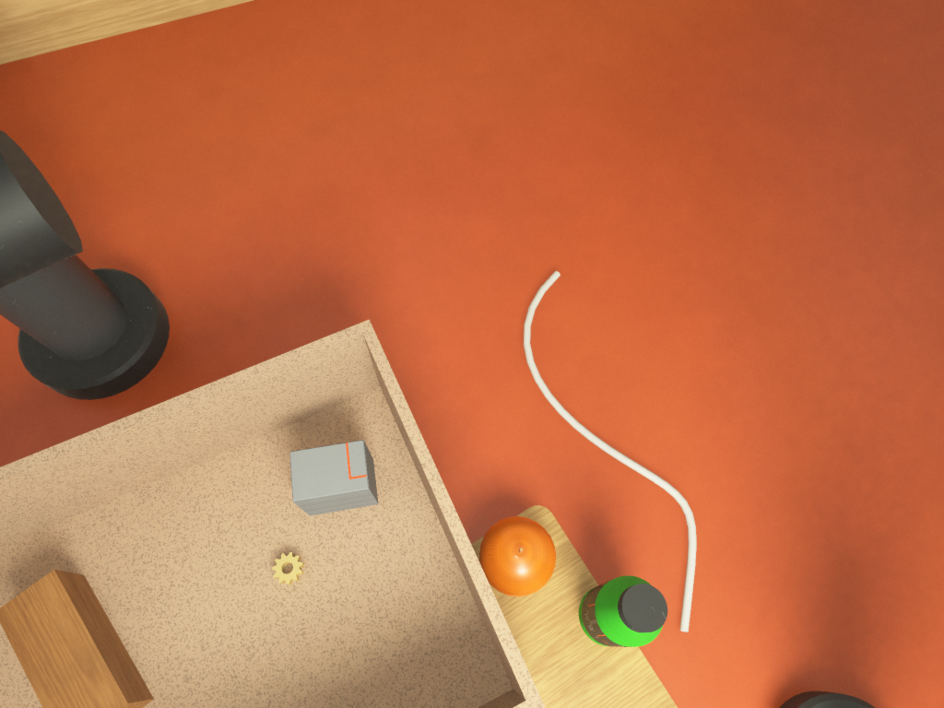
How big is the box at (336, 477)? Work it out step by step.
Real span ≈ 6.6 cm
Edges: (291, 485), (374, 471)
Span in pixels = sqrt((374 - 291)^2 + (485 - 471)^2) = 84 px
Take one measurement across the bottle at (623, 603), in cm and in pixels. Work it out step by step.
Real span ≈ 4.6 cm
Edges: (623, 576), (623, 646)
Span in pixels = 646 - 576 = 70 px
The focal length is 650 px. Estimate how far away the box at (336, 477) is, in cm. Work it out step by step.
Depth = focal length * real span / span in pixels = 650 * 6.6 / 84 = 51.1 cm
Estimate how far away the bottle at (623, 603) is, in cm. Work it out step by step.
Depth = focal length * real span / span in pixels = 650 * 4.6 / 70 = 42.7 cm
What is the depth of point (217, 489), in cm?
57.5
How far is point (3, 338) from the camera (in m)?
0.638
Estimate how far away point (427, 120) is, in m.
0.758
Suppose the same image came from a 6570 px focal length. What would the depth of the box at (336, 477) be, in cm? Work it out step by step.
Depth = focal length * real span / span in pixels = 6570 * 6.6 / 84 = 516.2 cm
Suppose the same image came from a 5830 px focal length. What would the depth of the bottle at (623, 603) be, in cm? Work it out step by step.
Depth = focal length * real span / span in pixels = 5830 * 4.6 / 70 = 383.1 cm
